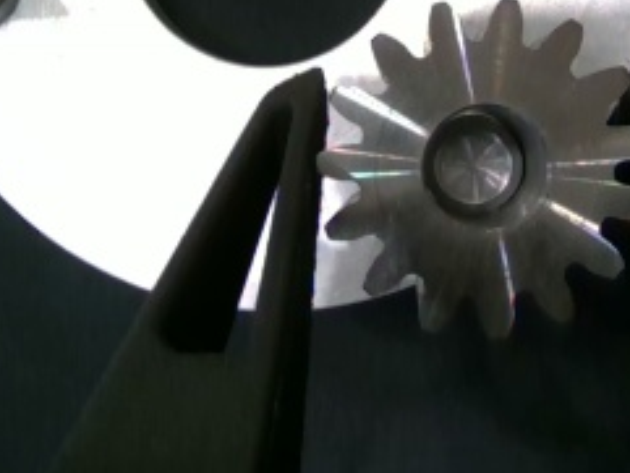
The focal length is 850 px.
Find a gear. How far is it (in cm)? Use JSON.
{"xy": [484, 158], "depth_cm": 11.2}
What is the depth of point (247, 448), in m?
0.068
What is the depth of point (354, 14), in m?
0.154
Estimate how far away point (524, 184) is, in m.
0.110
